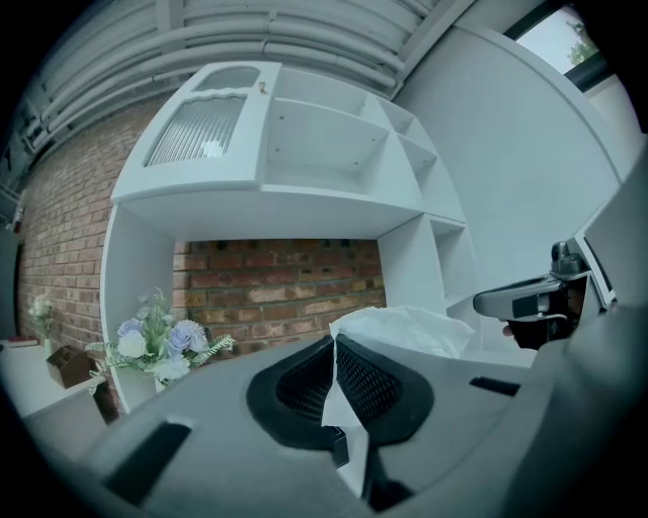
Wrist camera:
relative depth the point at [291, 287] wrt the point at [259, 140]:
282 millimeters
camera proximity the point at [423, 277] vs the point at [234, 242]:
the point at [423, 277]
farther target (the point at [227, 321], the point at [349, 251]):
the point at [349, 251]
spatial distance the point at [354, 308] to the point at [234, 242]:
489 millimeters
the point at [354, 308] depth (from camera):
559 millimeters
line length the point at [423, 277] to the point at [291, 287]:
406 millimeters
